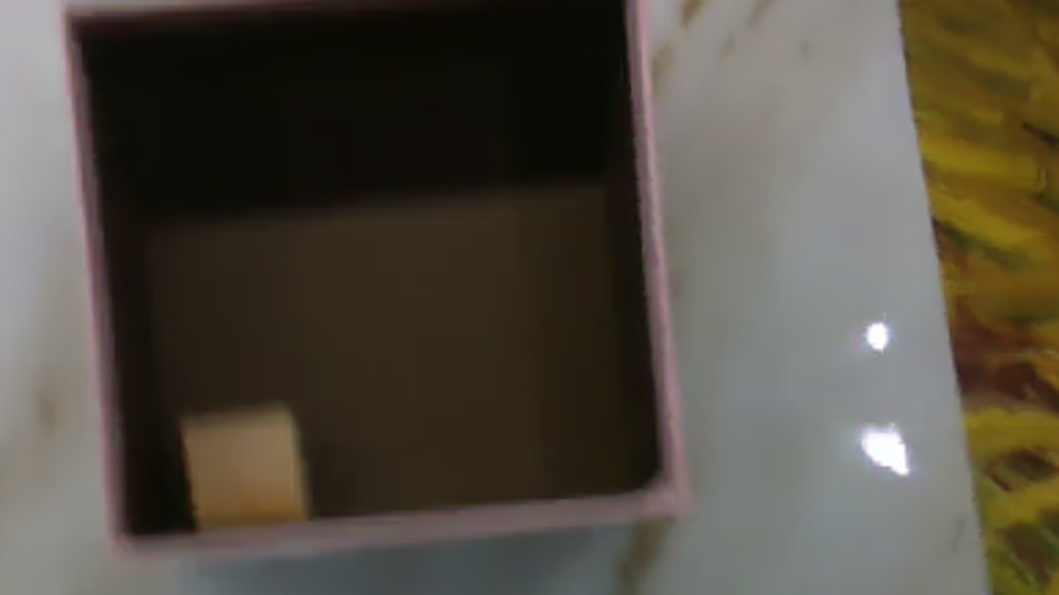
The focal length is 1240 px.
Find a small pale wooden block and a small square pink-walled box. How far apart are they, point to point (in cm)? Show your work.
Small pale wooden block: pixel (240, 442), depth ≈ 34.3 cm
Small square pink-walled box: pixel (369, 163), depth ≈ 37.2 cm
Offset in the image plane ≈ 9.1 cm
Depth offset = 37.2 − 34.3 = 2.9 cm
Straight-line distance = √(offset in the image plane² + depth offset²) = √(9.1² + 2.9²) = 9.6 cm
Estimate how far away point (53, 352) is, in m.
0.372
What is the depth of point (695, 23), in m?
0.377
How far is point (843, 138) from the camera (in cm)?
37.8
